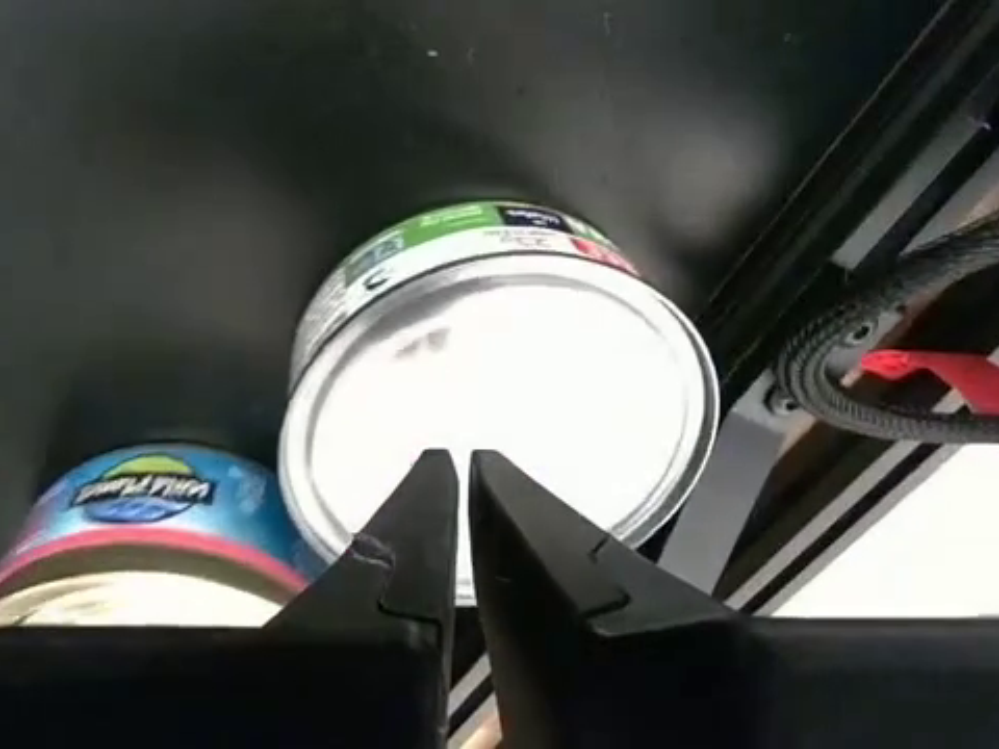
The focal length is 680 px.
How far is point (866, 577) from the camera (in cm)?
21.9
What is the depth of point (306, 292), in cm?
15.3
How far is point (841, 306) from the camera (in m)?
0.15
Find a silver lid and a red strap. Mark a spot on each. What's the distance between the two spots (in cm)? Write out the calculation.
Silver lid: at (525, 354), depth ≈ 13.0 cm
Red strap: at (997, 394), depth ≈ 16.4 cm
Gap across the image ≈ 12.3 cm
Depth gap = 16.4 - 13.0 = 3.4 cm
Straight-line distance = √(gap across the image² + depth gap²) = √(12.3² + 3.4²) = 12.8 cm
